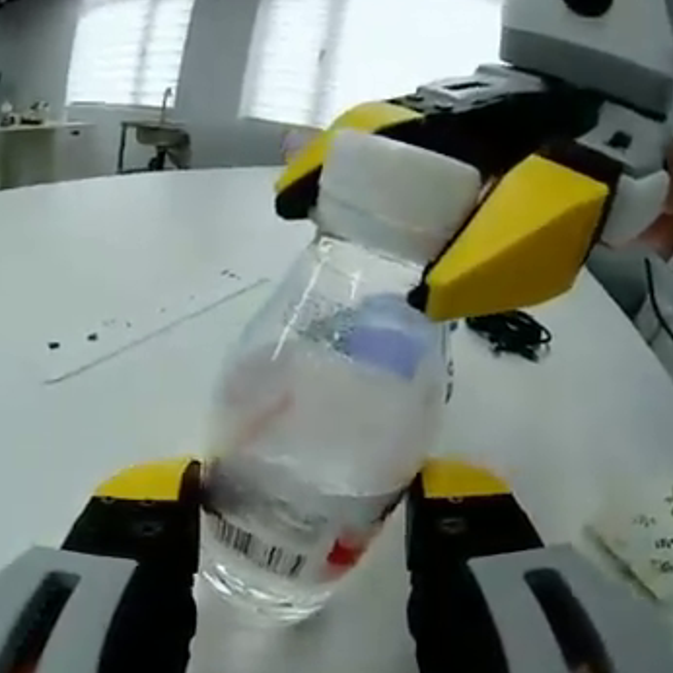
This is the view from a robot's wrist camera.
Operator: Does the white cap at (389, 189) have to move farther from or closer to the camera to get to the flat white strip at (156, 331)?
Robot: Farther.
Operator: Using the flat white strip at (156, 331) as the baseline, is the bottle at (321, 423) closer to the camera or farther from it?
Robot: Closer.
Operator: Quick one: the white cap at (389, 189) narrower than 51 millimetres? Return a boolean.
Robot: True
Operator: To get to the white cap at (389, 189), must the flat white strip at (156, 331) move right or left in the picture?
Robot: Right.
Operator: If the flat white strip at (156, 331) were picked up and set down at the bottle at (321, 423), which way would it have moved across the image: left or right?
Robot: Right.
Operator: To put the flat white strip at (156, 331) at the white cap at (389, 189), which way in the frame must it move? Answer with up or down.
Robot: Up.
